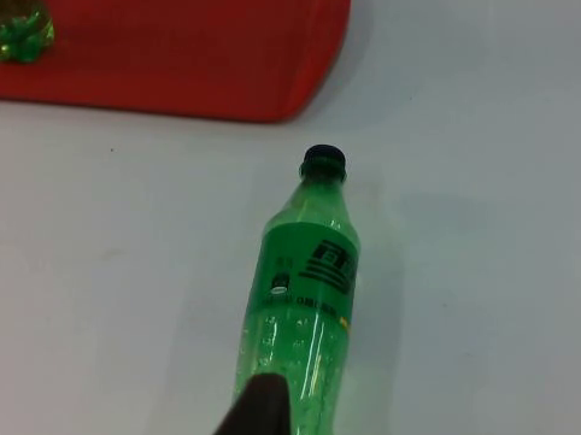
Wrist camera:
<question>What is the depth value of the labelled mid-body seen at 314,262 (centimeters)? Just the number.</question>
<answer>41.1</answer>
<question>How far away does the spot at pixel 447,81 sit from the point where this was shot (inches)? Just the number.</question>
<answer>23.6</answer>
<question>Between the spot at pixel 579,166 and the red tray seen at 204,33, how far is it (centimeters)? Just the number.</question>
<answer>33.2</answer>
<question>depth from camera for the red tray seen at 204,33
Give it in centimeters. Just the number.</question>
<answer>64.7</answer>
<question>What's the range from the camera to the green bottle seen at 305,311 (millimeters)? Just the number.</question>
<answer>390</answer>
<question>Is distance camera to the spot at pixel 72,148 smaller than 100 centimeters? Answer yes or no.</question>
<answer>Yes</answer>
